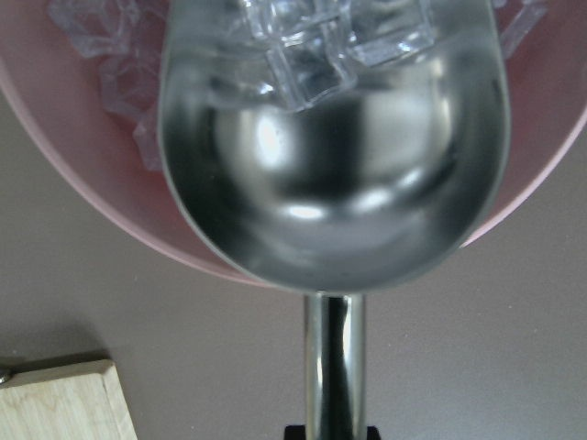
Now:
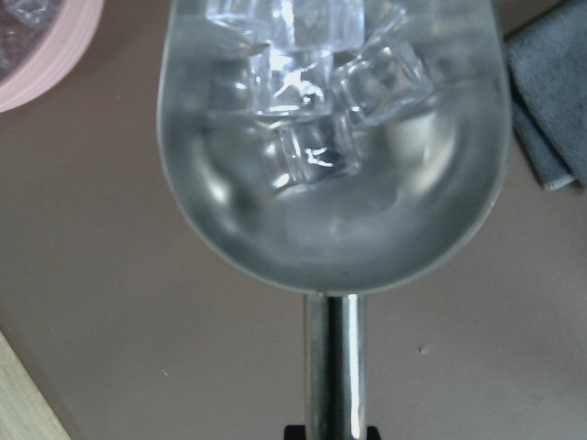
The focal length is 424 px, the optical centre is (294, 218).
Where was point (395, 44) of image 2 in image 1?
out of view
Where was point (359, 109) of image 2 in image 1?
moved
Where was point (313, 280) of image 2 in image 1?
on the gripper
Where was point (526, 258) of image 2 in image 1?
out of view
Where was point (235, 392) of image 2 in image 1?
out of view
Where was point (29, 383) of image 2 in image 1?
out of view
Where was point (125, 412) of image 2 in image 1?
out of view
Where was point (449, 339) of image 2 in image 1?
out of view
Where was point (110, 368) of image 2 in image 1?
out of view
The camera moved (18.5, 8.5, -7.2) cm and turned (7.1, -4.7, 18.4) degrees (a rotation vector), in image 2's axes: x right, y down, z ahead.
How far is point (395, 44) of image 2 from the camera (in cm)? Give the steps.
In image 1: out of view, so can't triangulate
Estimated depth ≈ 13.5 cm
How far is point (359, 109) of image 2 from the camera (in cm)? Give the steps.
In image 1: it moved, so can't triangulate
Estimated depth ≈ 12.7 cm
